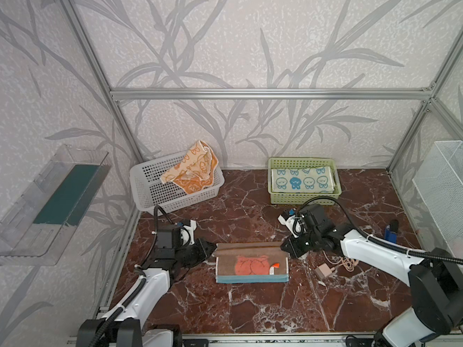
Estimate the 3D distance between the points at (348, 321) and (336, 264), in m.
0.188
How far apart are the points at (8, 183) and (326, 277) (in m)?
0.924
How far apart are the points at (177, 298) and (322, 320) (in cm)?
47.8
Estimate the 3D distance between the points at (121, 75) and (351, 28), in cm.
80.6
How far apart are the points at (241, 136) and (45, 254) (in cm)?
80.9
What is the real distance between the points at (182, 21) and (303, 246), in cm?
78.9
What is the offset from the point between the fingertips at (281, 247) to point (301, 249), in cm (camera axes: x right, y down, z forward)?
5.0, -1.4, -9.5
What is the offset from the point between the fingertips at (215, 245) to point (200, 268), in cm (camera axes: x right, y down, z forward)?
-6.2, 9.2, 5.1
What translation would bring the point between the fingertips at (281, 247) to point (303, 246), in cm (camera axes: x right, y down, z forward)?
5.5, -2.8, -10.9
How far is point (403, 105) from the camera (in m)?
1.039
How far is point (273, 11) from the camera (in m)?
0.790
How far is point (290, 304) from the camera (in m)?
0.854
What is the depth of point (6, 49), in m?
0.594
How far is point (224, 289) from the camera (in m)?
0.886
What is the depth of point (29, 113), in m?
0.654
